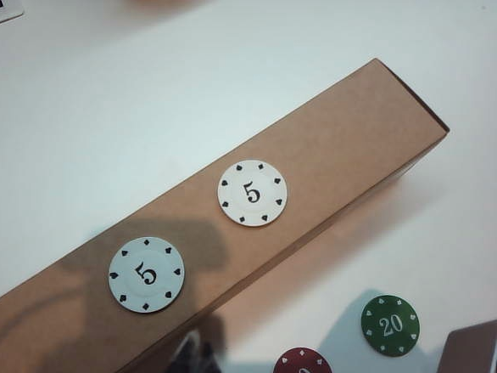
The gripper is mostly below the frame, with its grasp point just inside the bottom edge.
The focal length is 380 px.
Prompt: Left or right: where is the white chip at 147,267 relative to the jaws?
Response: left

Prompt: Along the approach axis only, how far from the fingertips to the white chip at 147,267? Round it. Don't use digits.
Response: nine centimetres

